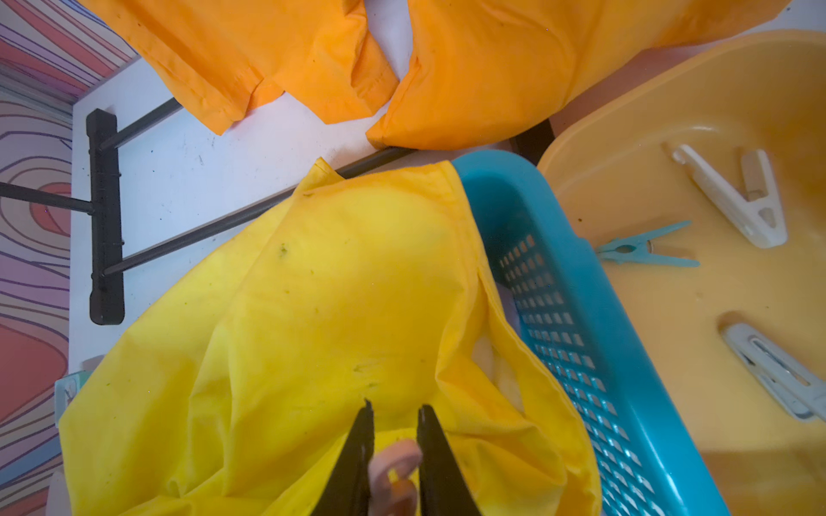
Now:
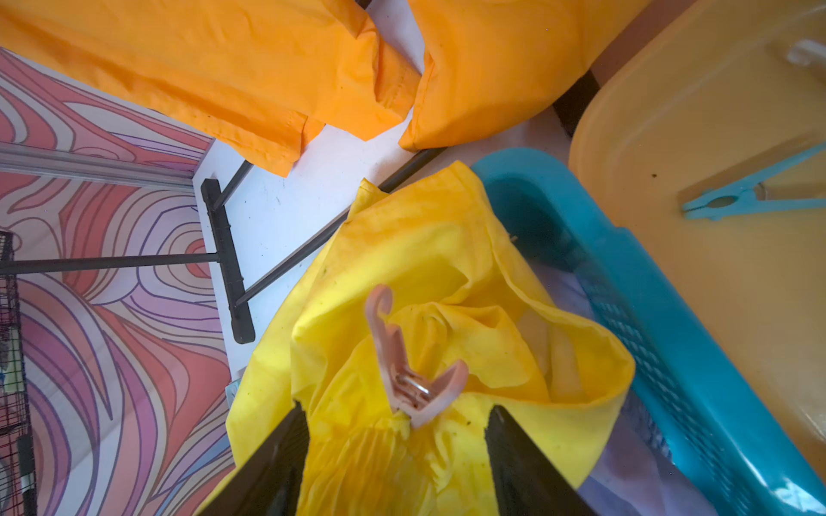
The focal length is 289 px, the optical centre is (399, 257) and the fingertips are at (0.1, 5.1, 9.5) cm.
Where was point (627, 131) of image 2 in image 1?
[568, 176]
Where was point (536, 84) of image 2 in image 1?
[517, 108]
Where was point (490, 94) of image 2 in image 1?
[470, 109]
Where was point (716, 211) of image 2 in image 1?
[620, 256]
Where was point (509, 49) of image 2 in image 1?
[500, 70]
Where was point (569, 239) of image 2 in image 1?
[528, 247]
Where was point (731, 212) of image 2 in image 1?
[630, 258]
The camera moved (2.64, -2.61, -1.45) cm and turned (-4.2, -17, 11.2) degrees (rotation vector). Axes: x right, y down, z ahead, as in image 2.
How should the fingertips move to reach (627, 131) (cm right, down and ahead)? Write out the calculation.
Same point in image 1: (568, 176)
Lens distortion: small
With the camera's turn undone = (568, 176) rotated by (4.2, 17, -11.2) degrees = (691, 76)
Parallax in x = 691 - 627 = 64 px
Pixels from centre = 691 - 399 = 292 px
Depth = (focal length × move right - pixels from centre × move ahead) / parallax = (289 × 2.64 - 292 × (-1.45)) / 64 = (762.96 - (-423.4)) / 64 = 1186.36 / 64 = 18.5 cm
Right of the camera ≈ 14.7 cm
Down from the camera ≈ -7.6 cm
From the fingertips = (right, down, depth) - fingertips = (14.7, -7.6, 18.5) - (0.1, 5.1, 9.5) = (14.6, -12.7, 9.0) cm
If I closed now, would that point be between the fingertips? no
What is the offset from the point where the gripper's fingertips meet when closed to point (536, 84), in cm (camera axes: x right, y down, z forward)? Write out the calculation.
Same point in image 1: (517, 108)
Lens distortion: small
With the camera's turn undone = (517, 108) rotated by (4.2, 17, -11.2) degrees = (599, 15)
Parallax in y = 15 - 84 = -69 px
Pixels from centre = 15 - 257 = -242 px
Depth = (focal length × move down - pixels from centre × move ahead) / parallax = (289 × (-2.61) - (-242) × (-1.45)) / (-69) = (-754.29 - 350.9) / (-69) = -1105.19 / (-69) = 16.0 cm
Right of the camera ≈ 7.6 cm
Down from the camera ≈ -9.0 cm
From the fingertips = (right, down, depth) - fingertips = (7.6, -9.0, 16.0) - (0.1, 5.1, 9.5) = (7.5, -14.1, 6.5) cm
If I closed now, would that point be between the fingertips? no
